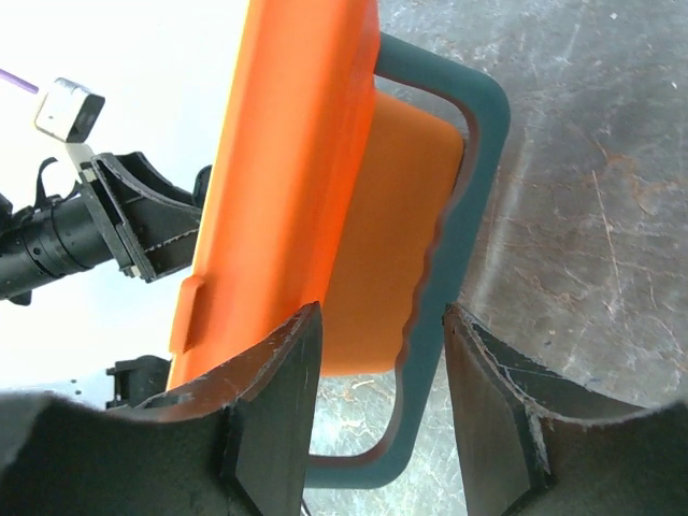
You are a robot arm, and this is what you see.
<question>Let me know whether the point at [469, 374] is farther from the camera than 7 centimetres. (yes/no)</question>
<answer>yes</answer>
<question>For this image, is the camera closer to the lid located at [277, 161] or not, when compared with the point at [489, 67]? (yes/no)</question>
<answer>yes</answer>
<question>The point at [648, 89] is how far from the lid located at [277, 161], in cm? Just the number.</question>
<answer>20.9</answer>
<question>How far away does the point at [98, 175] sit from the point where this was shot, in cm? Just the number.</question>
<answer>35.4</answer>
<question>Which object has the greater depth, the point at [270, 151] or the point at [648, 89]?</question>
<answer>point at [648, 89]</answer>
